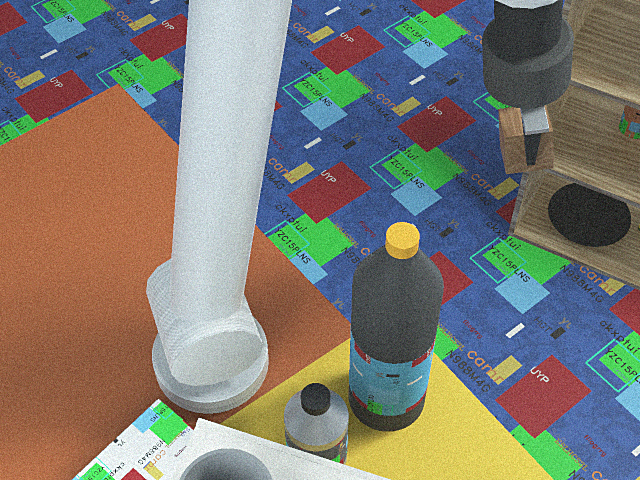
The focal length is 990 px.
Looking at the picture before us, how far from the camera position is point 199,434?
0.817m

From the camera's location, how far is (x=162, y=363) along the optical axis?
113.0 cm

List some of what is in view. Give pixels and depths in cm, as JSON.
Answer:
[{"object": "cube", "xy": [517, 145], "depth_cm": 101.3}]

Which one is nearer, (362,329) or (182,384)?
(362,329)

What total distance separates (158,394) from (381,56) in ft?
5.892

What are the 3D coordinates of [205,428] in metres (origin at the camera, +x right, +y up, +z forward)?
(-0.095, -0.156, 0.820)

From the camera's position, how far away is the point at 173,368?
1.039 meters

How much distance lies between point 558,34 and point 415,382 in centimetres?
38.2

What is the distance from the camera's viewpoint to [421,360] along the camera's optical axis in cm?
100.4

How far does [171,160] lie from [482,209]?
1.240 meters

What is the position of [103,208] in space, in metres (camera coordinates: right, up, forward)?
(-0.286, 0.042, 1.308)

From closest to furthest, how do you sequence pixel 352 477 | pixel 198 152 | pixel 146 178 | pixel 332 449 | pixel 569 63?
1. pixel 352 477
2. pixel 198 152
3. pixel 569 63
4. pixel 332 449
5. pixel 146 178

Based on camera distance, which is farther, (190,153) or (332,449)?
(332,449)

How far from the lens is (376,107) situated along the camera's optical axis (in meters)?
2.648

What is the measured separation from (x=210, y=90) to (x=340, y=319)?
0.482 m

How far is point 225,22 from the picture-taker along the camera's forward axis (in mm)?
733

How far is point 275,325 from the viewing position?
3.935 feet

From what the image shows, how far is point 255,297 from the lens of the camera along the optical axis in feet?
4.015
